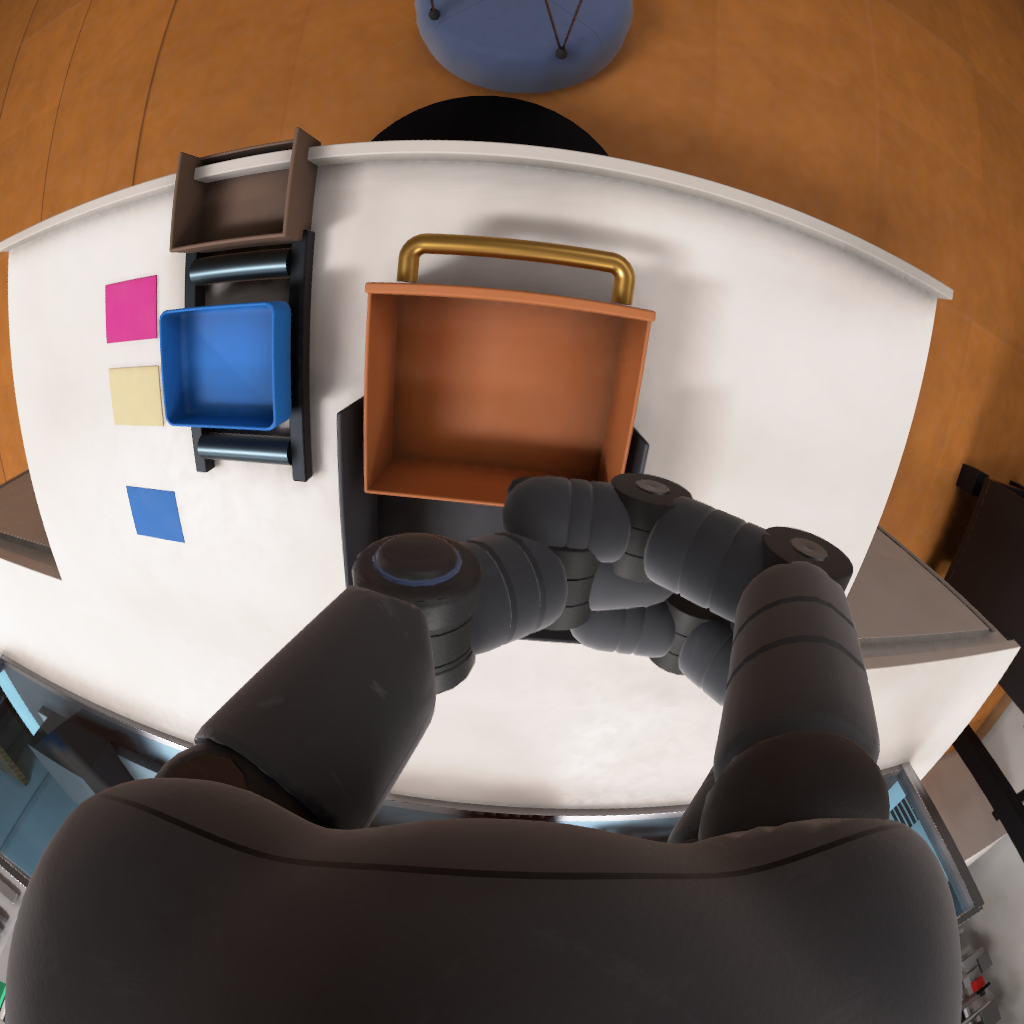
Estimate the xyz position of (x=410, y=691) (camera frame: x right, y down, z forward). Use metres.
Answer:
(-0.016, 0.029, 0.070)

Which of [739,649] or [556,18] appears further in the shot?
[556,18]

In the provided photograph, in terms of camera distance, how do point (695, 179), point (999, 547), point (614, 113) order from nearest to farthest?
1. point (695, 179)
2. point (614, 113)
3. point (999, 547)

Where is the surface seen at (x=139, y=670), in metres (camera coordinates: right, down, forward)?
(-0.646, 0.275, 0.598)

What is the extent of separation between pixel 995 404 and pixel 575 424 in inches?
83.39

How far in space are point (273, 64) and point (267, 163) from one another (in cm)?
122.9

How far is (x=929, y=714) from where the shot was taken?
646 millimetres

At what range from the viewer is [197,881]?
0.022 m

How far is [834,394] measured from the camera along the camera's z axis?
39.6 cm

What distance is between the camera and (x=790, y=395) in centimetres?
40.0

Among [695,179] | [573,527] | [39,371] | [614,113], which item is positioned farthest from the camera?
[614,113]

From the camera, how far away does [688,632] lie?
11.8 cm

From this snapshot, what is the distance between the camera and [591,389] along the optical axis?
39.5 cm

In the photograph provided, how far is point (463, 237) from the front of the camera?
29.3cm

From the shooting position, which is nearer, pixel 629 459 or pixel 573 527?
pixel 573 527

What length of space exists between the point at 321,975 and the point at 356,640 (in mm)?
56

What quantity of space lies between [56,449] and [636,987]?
2.532 feet

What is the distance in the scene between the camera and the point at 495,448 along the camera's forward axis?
420 mm

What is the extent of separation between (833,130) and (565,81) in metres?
0.847

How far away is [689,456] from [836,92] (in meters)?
1.539

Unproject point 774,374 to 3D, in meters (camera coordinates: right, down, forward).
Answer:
(0.255, -0.133, 0.392)

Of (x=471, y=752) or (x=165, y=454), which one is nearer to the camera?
(x=165, y=454)

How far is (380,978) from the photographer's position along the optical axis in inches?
0.64
